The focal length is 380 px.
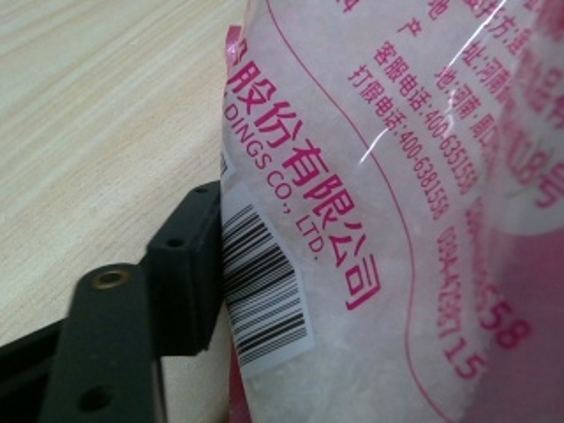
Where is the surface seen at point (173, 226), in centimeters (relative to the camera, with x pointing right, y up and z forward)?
(-2.2, -0.3, 8.2)

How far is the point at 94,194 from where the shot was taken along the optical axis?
0.396 feet

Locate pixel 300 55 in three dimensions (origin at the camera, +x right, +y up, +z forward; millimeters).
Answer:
(4, 34, 83)

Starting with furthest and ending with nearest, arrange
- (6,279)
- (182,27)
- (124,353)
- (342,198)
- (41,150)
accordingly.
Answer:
(182,27) → (41,150) → (6,279) → (342,198) → (124,353)

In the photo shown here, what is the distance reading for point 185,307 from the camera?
75 millimetres

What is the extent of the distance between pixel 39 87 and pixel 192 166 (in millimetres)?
69

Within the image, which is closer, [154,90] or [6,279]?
[6,279]

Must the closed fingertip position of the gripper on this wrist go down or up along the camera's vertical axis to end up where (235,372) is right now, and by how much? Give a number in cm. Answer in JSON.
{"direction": "down", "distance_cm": 3.0}

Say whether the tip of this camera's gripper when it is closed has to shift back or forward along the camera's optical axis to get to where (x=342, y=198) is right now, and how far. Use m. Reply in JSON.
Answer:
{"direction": "back", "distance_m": 0.035}

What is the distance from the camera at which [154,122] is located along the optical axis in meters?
0.13

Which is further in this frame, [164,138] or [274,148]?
[164,138]

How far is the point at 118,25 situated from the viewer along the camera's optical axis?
159 mm

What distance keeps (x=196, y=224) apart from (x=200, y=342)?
0.02m

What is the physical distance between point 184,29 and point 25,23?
0.06m

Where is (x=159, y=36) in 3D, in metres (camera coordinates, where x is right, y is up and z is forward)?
(-0.048, 0.069, 0.154)

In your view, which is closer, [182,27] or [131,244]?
[131,244]

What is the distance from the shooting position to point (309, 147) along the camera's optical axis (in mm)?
80

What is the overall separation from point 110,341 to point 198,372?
0.148 ft

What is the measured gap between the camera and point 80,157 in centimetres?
12.8

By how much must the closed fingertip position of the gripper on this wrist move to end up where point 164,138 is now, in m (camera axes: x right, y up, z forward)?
(-0.057, 0.032, 0.017)

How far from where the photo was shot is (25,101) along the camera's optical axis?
0.14m

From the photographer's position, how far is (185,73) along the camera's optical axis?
0.472 ft

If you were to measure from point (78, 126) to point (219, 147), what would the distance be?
0.05 m

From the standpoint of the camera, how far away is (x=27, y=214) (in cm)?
11.9

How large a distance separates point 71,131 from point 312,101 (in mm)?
93

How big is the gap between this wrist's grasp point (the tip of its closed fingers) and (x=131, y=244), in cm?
6.1

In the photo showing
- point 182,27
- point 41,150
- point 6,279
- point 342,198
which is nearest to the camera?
point 342,198
